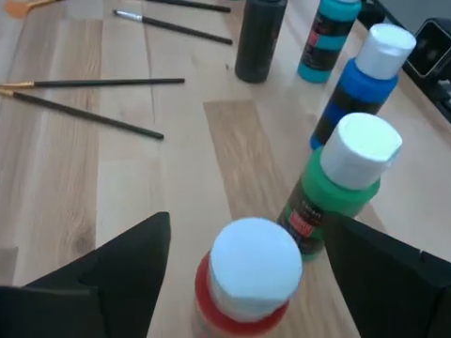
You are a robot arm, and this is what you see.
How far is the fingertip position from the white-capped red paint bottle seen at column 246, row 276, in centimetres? around 2.6 centimetres
